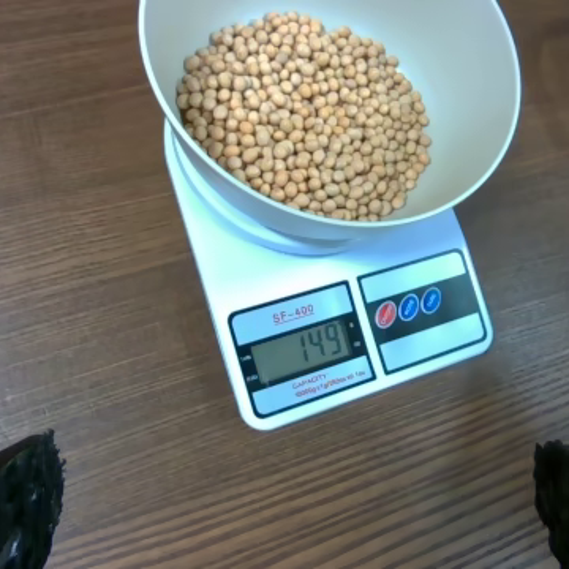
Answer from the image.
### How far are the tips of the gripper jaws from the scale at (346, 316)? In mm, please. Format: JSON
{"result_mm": 181}

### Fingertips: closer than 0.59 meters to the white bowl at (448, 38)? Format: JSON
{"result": true}

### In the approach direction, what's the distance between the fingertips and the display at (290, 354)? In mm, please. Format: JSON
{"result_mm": 152}

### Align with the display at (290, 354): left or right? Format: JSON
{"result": "left"}

